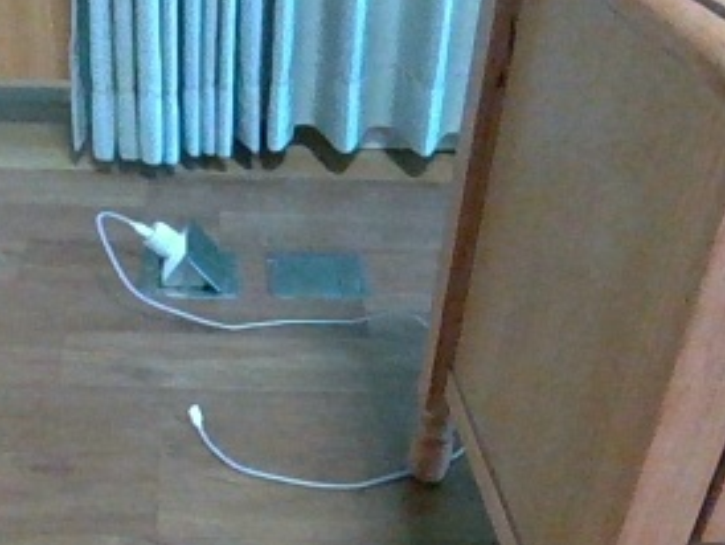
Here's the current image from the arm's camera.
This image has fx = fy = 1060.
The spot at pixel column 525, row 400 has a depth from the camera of 704 mm.
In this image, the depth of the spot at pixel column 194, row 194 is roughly 1560 mm.
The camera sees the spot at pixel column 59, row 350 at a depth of 1133 mm.
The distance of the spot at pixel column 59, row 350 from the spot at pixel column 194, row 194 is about 478 mm.
